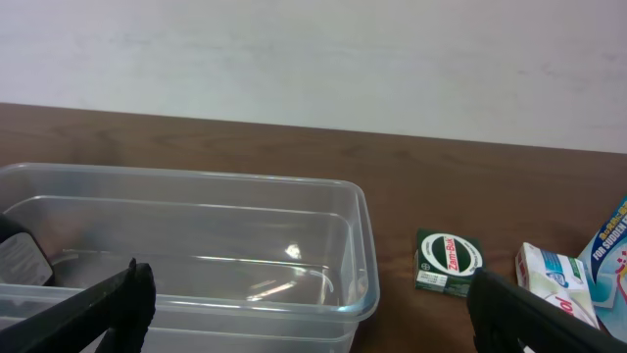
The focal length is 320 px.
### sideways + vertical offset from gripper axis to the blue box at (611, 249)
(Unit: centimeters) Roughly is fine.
Right 26 cm, down 10 cm.

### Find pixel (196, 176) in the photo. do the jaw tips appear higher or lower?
Lower.

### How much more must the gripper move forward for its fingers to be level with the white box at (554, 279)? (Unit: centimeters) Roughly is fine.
14 cm.

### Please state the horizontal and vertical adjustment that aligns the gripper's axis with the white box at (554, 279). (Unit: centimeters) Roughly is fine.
Right 21 cm, down 12 cm.

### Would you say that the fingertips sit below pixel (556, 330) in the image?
No.

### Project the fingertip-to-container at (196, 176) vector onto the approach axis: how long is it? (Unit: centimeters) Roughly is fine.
17 cm.

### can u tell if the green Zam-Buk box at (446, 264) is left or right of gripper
Right.

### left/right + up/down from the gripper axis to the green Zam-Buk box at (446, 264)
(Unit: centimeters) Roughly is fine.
Right 12 cm, down 13 cm.

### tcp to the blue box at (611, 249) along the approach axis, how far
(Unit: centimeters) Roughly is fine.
15 cm.

